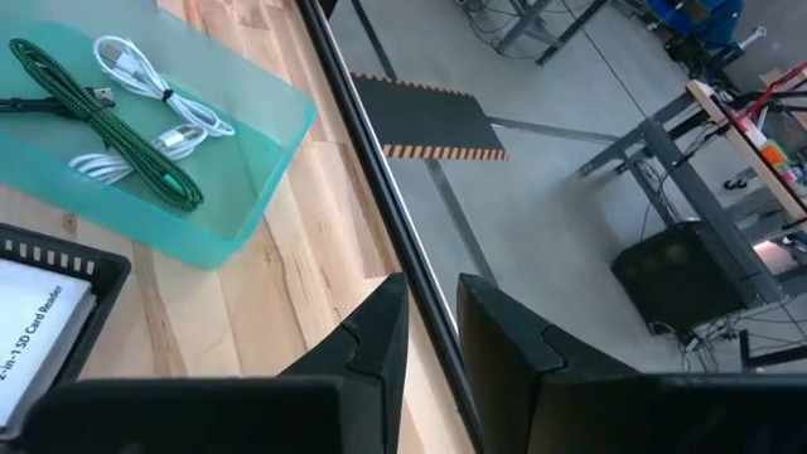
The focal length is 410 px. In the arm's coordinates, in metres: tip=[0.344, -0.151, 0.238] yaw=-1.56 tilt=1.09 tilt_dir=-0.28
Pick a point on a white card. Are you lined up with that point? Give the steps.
White card: pixel (32, 341)
Spot straight below the gripper: (240, 442)
Error right in the picture ≈ -0.130 m
Error up in the picture ≈ 0.032 m
Picture right, in the arm's axes = (cos(yaw), sin(yaw)) = (cos(-1.56), sin(-1.56)) = (0.011, -1.000)
Picture up, in the arm's axes = (-sin(yaw), cos(yaw)) = (1.000, 0.011)
Move = error right × picture right + error up × picture up = -0.130 × (0.011, -1.000) + 0.032 × (1.000, 0.011) = (0.031, 0.130) m
Goal = tip + move = (0.344, -0.151) + (0.031, 0.130) = (0.375, -0.021) m
Length of the move = √(0.031² + 0.130²) = 0.134 m
Lined up (within 0.02 m)? 0.134 ≥ 0.02, so no
